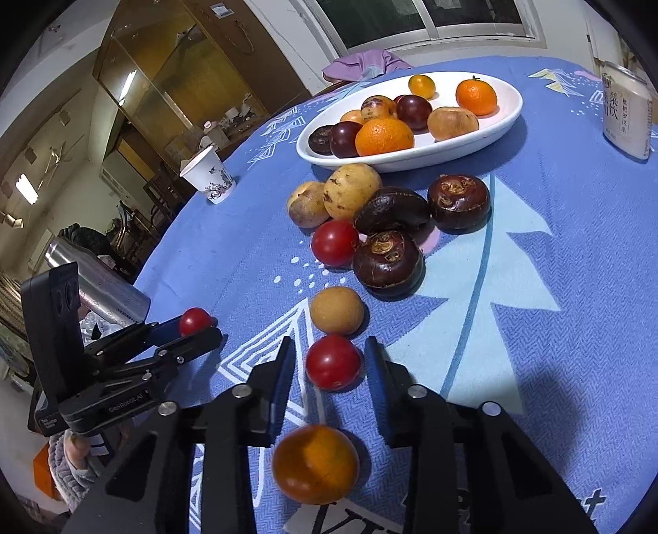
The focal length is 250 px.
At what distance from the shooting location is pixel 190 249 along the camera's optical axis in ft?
1.093

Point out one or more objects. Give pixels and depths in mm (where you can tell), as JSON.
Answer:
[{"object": "silver tumbler", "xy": [98, 284]}, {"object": "smaller red tomato", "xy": [332, 361], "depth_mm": 112}, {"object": "tan ball", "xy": [336, 310], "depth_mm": 128}, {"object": "orange fruit", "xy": [316, 463], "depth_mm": 78}]

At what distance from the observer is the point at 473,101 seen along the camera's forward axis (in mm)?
173

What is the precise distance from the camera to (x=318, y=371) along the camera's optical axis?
0.113m

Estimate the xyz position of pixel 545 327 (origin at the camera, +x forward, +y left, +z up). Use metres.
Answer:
(0.088, -0.103, -0.023)

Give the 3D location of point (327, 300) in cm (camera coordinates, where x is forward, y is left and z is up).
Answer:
(13.1, 0.1, -1.0)

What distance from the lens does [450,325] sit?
4.56 inches

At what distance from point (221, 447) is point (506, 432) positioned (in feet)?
0.268

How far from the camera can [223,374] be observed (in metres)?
0.167

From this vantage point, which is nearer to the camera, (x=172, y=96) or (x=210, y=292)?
(x=210, y=292)

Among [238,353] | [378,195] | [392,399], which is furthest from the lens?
[238,353]

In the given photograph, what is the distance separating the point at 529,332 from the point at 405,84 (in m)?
0.364

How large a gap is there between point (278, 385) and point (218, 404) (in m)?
0.024

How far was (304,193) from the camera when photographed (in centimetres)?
18.8

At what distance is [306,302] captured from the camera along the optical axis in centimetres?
17.0

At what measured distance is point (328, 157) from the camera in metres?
0.237

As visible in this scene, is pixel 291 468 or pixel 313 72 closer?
pixel 291 468

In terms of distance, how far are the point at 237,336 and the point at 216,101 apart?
1549 mm
